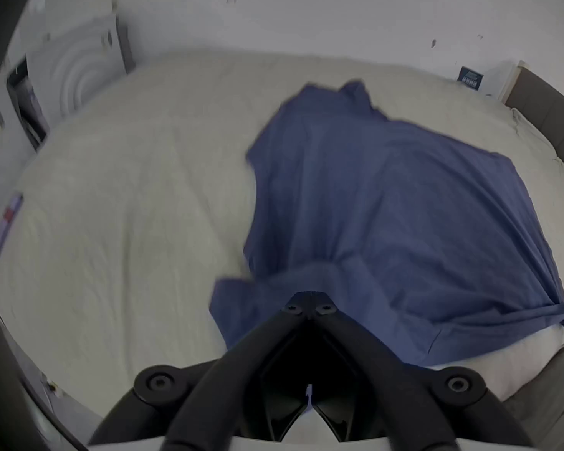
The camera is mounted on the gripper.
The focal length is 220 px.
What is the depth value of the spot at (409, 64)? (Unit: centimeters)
73.7
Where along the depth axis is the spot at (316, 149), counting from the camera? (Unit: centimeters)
32.9
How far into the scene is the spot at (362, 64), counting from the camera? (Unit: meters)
0.675
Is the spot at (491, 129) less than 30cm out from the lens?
No
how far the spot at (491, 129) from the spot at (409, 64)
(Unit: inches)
22.6
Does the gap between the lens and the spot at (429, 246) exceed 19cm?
Yes
